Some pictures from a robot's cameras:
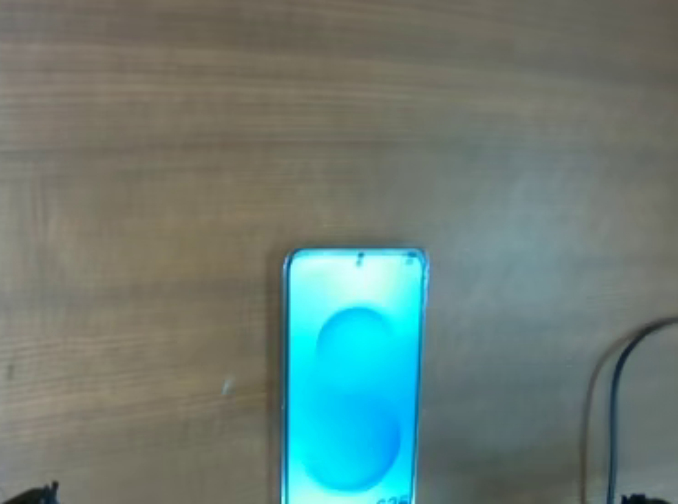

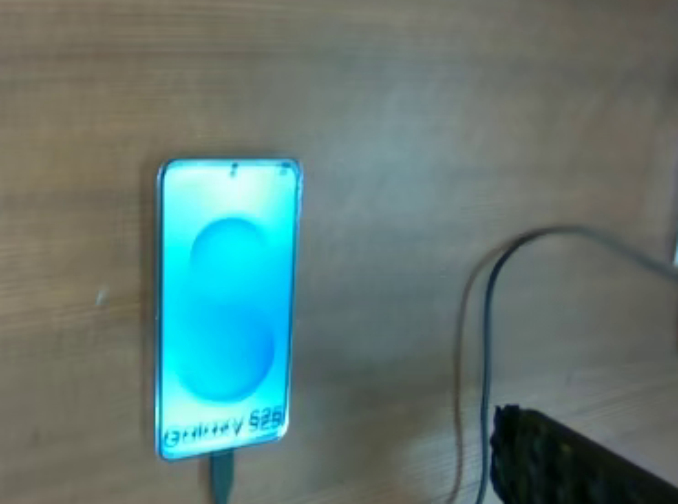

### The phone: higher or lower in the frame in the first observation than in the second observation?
Lower

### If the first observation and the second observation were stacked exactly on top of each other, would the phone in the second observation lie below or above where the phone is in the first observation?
Above

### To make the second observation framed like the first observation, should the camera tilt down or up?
Up

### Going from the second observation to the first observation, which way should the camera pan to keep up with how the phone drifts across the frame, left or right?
Right

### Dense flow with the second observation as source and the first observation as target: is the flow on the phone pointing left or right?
Right

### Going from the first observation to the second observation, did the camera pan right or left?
Right

